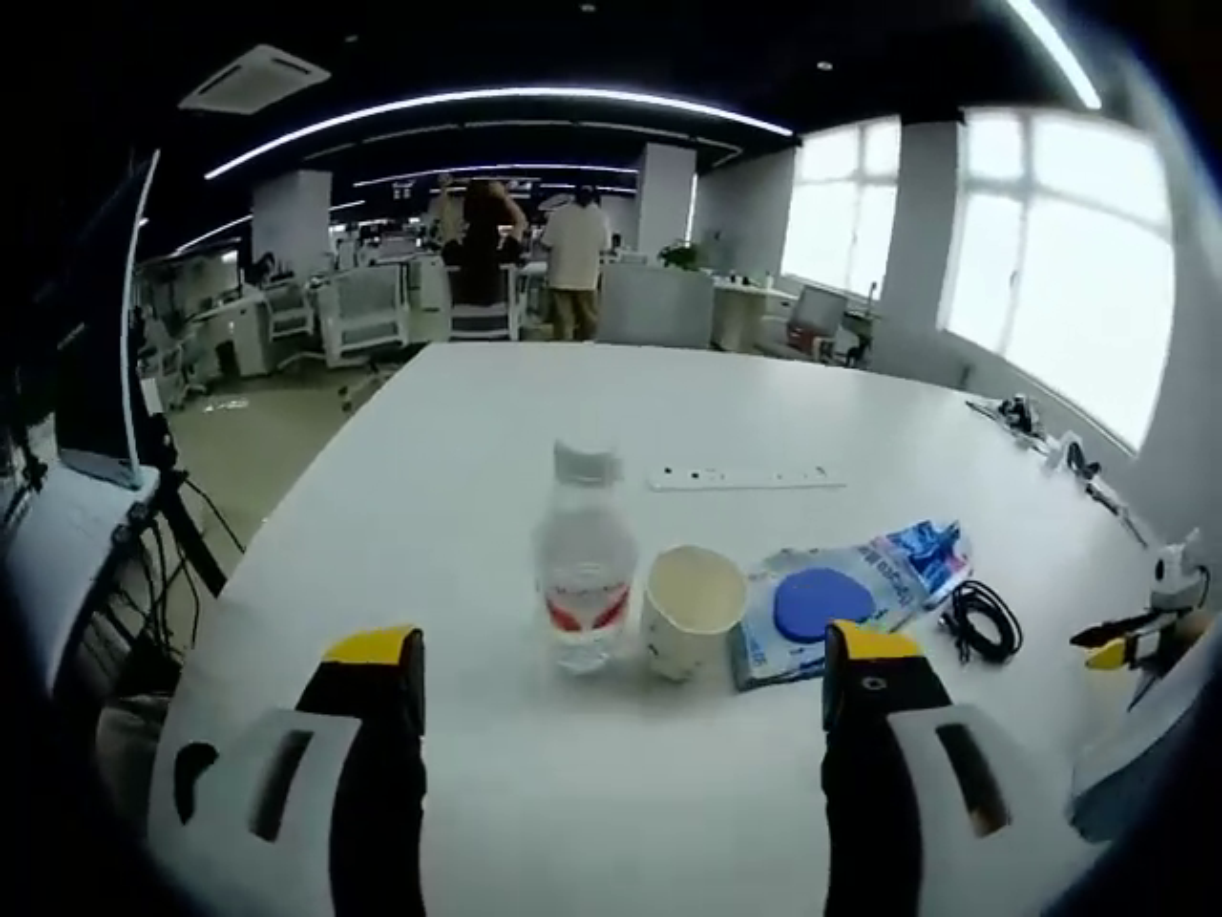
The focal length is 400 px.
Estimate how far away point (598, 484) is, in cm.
17.6
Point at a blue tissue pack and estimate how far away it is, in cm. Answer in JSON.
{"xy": [902, 574], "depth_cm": 31.5}
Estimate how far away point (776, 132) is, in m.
3.37
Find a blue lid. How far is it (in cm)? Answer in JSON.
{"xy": [816, 597], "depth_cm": 30.8}
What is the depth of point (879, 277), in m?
2.63
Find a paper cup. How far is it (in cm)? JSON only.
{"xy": [697, 587], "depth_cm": 25.5}
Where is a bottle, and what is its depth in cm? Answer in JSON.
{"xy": [583, 539], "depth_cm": 18.8}
